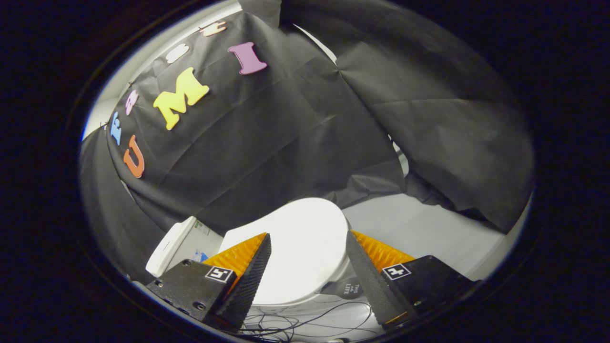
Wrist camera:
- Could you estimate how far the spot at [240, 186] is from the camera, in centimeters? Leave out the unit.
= 94.8
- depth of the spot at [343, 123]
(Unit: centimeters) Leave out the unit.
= 81.1
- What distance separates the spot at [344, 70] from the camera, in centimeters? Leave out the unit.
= 58.6
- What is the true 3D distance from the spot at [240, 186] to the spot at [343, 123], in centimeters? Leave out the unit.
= 78.9
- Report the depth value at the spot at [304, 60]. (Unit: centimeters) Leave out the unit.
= 60.9
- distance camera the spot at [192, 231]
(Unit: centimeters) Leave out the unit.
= 40.5
